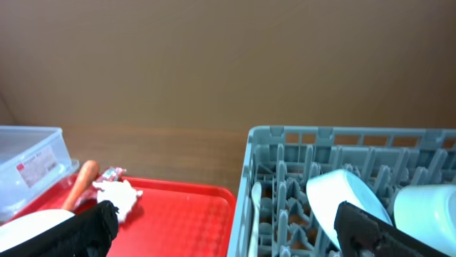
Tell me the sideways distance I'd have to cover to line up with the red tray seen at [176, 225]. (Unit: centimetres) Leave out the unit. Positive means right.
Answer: -8.9
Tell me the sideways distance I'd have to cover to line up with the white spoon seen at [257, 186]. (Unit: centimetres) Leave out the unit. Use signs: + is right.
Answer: +5.5
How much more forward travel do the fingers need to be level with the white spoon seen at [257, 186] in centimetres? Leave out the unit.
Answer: 26.2
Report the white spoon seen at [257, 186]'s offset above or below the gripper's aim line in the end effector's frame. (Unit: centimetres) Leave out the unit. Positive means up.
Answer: -19.7
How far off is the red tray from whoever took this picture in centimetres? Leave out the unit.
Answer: 40.5
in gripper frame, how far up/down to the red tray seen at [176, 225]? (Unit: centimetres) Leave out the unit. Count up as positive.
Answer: -25.3
